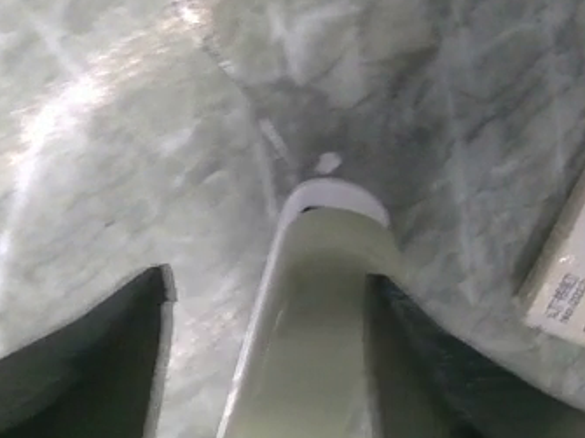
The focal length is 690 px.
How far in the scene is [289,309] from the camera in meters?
0.155

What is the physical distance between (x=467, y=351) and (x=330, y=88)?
105 mm

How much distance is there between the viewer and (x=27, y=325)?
21.0cm

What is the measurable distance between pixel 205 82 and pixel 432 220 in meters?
0.075

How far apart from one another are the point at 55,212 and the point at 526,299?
0.448ft

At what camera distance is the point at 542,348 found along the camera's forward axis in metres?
0.207

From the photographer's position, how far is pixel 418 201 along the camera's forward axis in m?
0.195

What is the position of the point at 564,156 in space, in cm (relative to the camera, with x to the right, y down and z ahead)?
(7.6, -1.8, 19.0)

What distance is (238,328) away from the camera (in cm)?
20.8

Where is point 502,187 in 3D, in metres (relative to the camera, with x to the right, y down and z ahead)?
(0.059, -0.009, 0.193)

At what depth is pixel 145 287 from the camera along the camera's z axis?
0.130m

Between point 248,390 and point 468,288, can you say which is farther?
point 468,288

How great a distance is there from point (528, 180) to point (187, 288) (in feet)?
0.340

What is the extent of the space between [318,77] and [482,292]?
0.079 metres

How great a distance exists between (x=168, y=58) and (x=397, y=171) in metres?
0.071

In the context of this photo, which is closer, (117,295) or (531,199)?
(117,295)

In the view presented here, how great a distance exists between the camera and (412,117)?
0.188m

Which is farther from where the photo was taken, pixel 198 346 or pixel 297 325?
pixel 198 346

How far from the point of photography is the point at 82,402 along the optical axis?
0.088 metres

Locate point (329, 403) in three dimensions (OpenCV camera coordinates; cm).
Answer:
(0.9, 4.4, 16.4)

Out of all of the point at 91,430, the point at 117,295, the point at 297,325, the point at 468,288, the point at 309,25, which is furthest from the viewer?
the point at 468,288

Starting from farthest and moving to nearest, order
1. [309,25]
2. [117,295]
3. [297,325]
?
[309,25]
[297,325]
[117,295]

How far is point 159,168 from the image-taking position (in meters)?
0.194
